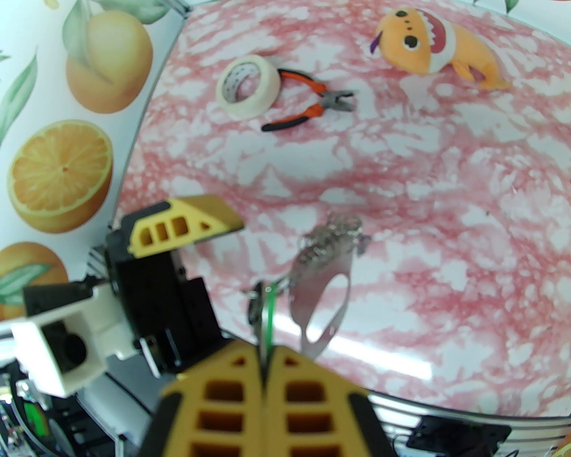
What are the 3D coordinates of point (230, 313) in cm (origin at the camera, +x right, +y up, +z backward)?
(-6.2, -16.3, -47.9)

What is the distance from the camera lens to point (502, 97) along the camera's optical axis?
320 mm

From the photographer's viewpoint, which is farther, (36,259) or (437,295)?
(36,259)

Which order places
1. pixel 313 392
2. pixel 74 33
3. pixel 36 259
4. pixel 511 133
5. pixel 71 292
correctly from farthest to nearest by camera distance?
pixel 36 259 → pixel 74 33 → pixel 511 133 → pixel 71 292 → pixel 313 392

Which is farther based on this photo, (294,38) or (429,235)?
(294,38)

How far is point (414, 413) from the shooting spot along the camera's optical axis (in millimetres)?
329

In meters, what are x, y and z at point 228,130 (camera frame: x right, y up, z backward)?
(-0.071, 0.153, -0.523)

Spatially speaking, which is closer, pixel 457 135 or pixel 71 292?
pixel 71 292

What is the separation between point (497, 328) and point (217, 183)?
0.519 m

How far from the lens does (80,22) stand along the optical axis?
1.490 feet

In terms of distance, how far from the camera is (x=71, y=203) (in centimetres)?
60.6

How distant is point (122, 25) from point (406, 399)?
978mm

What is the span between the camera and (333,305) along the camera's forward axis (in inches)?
16.07

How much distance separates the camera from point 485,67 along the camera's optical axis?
1.017ft

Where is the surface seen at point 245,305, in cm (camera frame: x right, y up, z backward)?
(-3.6, -14.5, -47.0)

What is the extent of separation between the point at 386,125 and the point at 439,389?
407 mm

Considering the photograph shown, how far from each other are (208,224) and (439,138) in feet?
1.227

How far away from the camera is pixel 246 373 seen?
7.0 centimetres

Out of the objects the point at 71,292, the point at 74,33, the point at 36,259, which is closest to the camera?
the point at 71,292

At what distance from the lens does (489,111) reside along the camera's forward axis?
1.084 feet

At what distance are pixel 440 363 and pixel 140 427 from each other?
2.322ft

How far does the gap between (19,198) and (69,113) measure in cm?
22.6

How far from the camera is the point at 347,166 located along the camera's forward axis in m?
0.425
